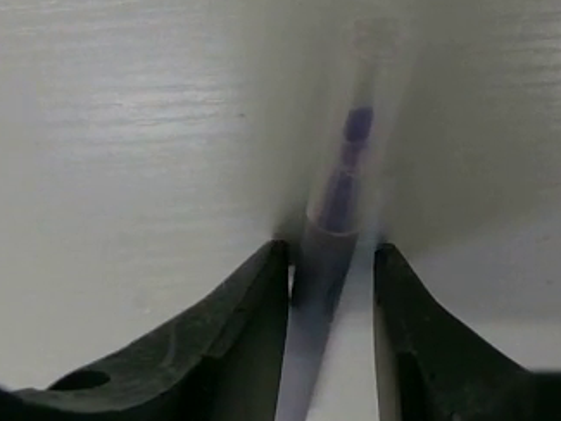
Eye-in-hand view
How far from the tips of my gripper is the blurred pen at (335, 194)? Answer in millimetres.
19
